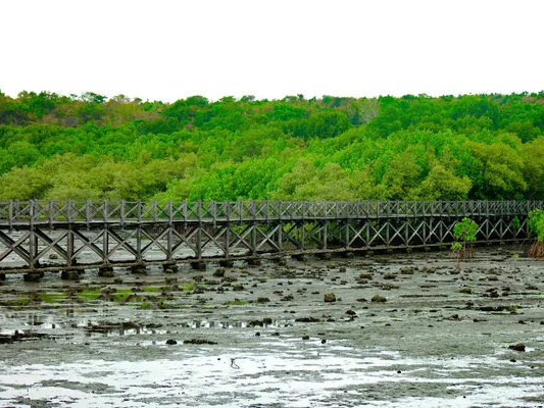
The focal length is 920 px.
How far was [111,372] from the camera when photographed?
23.2 metres

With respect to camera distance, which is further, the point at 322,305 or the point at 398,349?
the point at 322,305

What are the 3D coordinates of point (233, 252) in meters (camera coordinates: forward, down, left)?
(78.71, 4.13, 3.30)

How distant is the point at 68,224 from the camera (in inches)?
2080

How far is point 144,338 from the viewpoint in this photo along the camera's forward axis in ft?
94.7

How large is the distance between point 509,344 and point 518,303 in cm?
1189

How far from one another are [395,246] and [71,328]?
50184 mm

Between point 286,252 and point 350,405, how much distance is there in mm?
48203

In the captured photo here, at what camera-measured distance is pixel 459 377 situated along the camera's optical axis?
22.7 metres

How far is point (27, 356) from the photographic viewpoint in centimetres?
2531

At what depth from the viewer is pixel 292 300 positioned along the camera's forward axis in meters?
40.2

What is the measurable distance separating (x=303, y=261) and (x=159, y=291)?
24.1 meters

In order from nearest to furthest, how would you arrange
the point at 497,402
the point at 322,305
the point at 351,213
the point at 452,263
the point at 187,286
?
the point at 497,402 < the point at 322,305 < the point at 187,286 < the point at 452,263 < the point at 351,213

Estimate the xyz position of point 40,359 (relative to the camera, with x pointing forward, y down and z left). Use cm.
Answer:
(2486, 418, 622)

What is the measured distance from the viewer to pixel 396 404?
65.3ft

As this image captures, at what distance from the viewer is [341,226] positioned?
7808 centimetres

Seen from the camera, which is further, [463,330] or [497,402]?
[463,330]

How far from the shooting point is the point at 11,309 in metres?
36.3

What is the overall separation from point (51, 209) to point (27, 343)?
81.2 feet

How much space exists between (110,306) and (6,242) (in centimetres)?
1613

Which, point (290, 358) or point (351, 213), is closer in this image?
point (290, 358)

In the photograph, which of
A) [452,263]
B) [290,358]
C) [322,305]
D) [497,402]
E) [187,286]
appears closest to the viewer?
[497,402]

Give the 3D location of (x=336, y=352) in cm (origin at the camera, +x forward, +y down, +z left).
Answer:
(2614, 420, -182)
